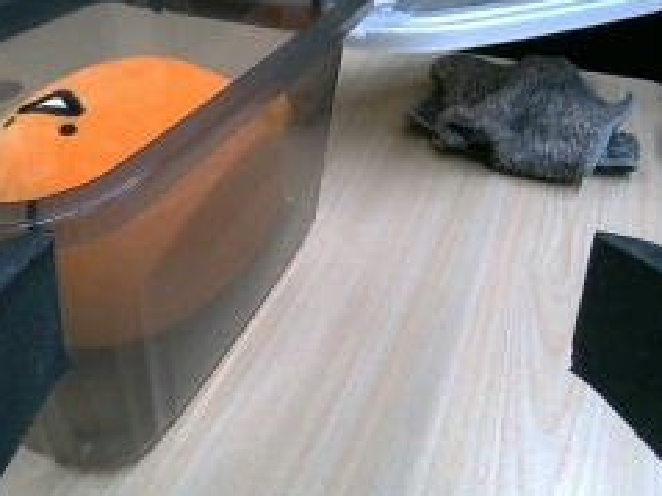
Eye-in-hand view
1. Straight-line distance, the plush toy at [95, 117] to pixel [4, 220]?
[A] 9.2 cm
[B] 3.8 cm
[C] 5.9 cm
[A] 9.2 cm
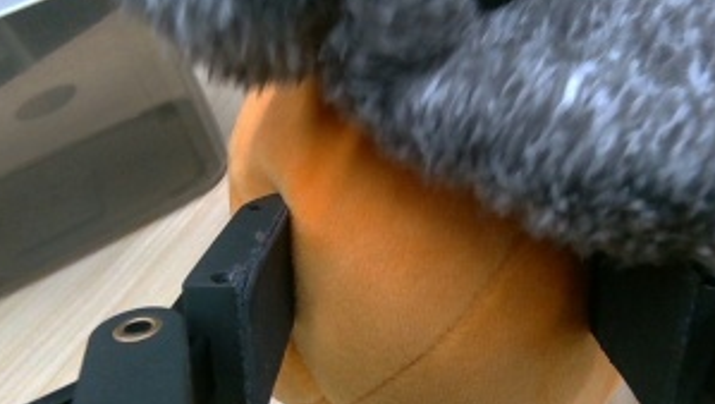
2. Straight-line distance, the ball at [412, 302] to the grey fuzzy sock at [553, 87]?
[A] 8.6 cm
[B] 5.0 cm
[B] 5.0 cm
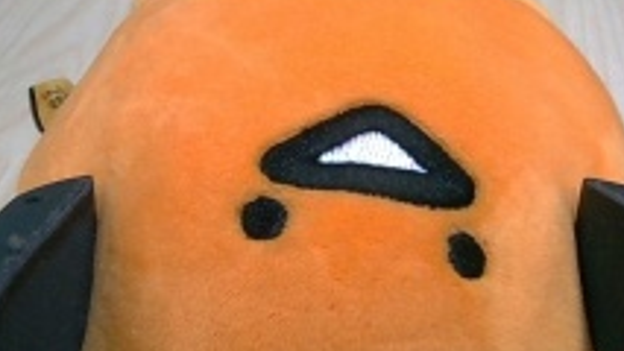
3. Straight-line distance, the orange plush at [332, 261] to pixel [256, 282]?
1.0 cm.
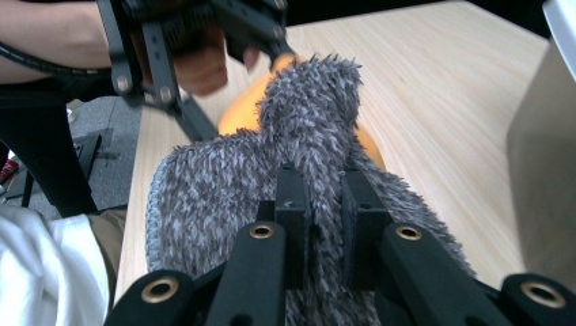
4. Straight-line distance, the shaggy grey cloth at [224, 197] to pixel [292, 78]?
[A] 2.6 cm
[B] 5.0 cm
[B] 5.0 cm
